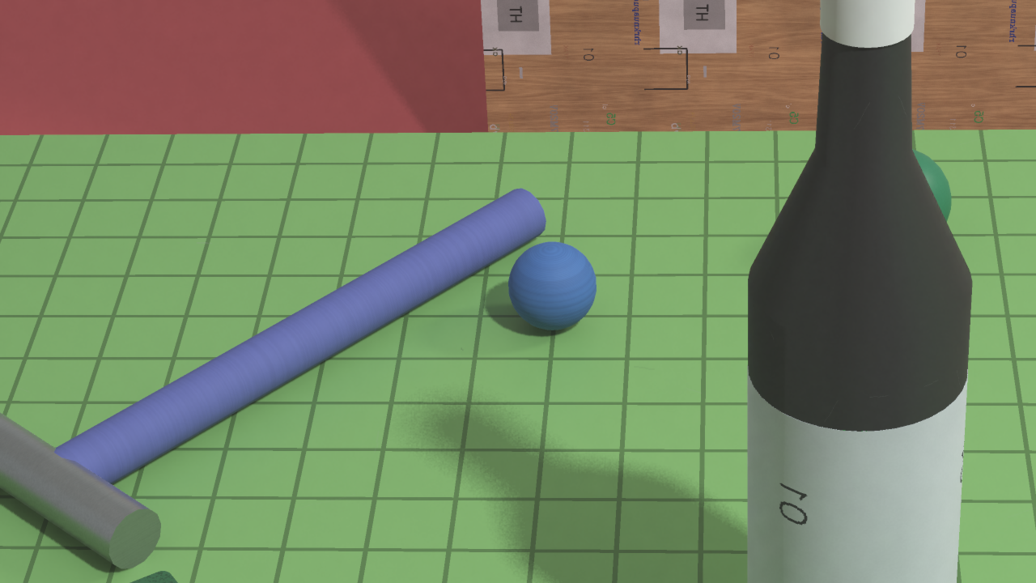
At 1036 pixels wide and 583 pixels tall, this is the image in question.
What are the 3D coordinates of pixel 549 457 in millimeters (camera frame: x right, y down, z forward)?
(13, 71, 1191)

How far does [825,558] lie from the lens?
979 mm

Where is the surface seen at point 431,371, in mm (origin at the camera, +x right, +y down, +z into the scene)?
(-38, 35, 1248)

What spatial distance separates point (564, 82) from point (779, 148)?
1.209m

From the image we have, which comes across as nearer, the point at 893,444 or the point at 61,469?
the point at 893,444

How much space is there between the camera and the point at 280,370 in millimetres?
1227

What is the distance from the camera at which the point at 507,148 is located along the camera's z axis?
55.44 inches

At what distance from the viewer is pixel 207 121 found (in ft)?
9.448

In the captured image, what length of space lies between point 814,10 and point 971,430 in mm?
1382

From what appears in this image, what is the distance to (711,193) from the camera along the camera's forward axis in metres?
1.364

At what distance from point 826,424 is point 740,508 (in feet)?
0.702

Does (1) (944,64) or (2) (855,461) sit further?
(1) (944,64)

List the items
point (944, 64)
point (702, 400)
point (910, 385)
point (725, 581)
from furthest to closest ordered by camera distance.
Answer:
point (944, 64)
point (702, 400)
point (725, 581)
point (910, 385)

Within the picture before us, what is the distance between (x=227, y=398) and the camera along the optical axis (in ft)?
3.969

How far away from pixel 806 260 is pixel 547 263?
0.330 m

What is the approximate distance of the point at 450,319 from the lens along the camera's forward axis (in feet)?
4.207

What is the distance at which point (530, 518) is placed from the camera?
115.7cm
